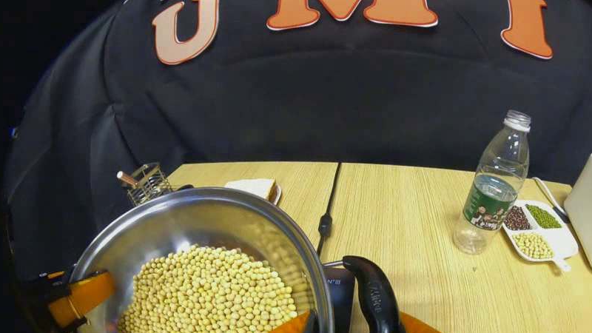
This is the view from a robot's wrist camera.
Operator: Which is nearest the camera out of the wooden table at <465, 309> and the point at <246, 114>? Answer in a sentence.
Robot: In the depth comparison of the wooden table at <465, 309> and the point at <246, 114>, the closer one is the wooden table at <465, 309>.
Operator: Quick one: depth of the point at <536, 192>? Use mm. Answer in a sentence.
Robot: The point at <536, 192> appears at a camera distance of 346mm.
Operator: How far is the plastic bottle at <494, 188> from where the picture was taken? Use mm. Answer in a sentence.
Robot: Seen from the camera, the plastic bottle at <494, 188> lies at a depth of 184mm.
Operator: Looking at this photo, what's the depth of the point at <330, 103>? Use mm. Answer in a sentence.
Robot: The range from the camera to the point at <330, 103> is 515mm.
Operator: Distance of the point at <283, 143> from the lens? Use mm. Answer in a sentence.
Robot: The picture puts the point at <283, 143> at a depth of 611mm.
